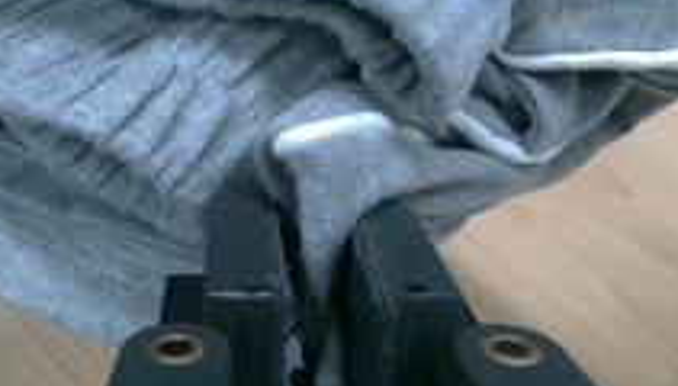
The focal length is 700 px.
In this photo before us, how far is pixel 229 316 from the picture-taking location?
0.075m

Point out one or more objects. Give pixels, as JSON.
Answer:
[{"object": "garment", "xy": [123, 14]}]

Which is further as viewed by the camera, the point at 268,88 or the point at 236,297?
the point at 268,88

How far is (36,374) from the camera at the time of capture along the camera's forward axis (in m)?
0.238

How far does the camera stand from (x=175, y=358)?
6.6 centimetres

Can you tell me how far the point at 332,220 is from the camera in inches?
3.63

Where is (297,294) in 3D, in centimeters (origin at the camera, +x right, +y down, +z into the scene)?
(-0.6, 1.4, 9.5)

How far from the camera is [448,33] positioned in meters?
0.090

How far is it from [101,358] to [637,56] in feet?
0.680

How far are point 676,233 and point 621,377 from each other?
80mm

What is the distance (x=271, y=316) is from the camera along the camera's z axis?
0.076 m

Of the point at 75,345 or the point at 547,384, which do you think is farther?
the point at 75,345

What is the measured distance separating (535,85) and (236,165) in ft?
0.147

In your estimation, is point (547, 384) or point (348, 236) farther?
point (348, 236)

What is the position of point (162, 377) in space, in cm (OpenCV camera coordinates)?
(-1.7, 1.7, 6.3)

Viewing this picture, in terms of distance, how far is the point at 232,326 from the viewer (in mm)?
76

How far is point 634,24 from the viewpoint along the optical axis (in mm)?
104
